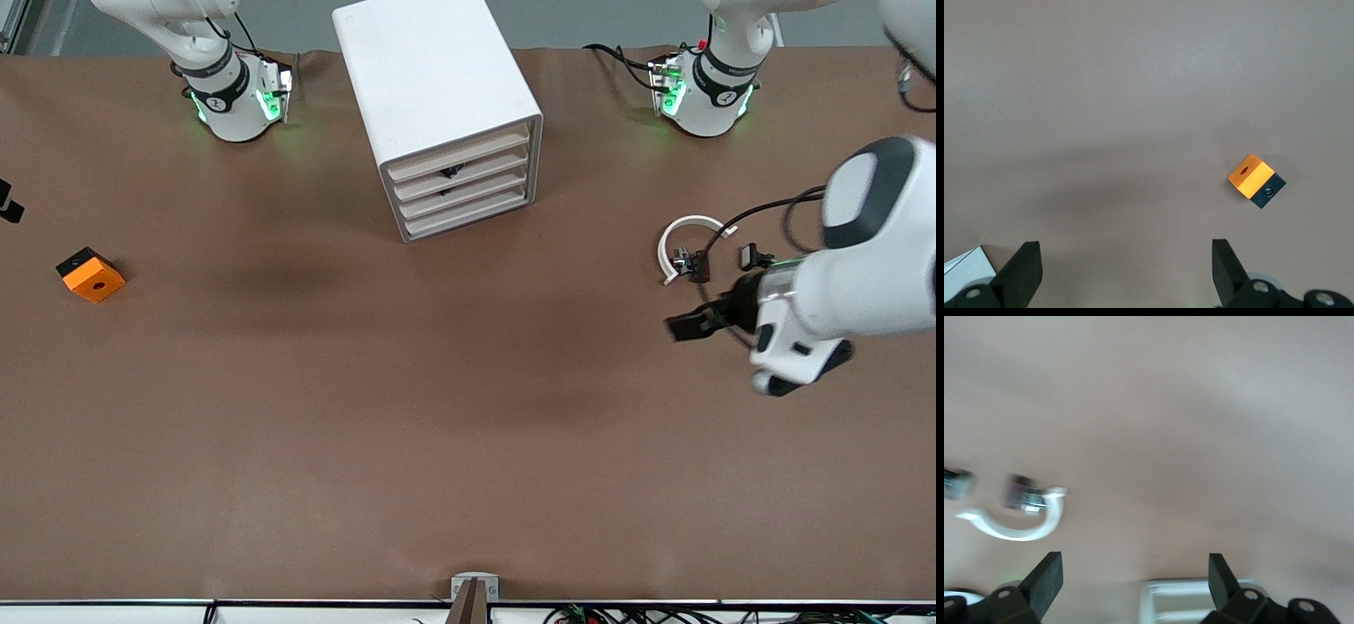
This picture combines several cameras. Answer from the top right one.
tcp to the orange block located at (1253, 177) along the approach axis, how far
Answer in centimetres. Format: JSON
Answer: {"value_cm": 38.3}
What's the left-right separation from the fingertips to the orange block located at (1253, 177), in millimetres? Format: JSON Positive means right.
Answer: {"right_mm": 219}
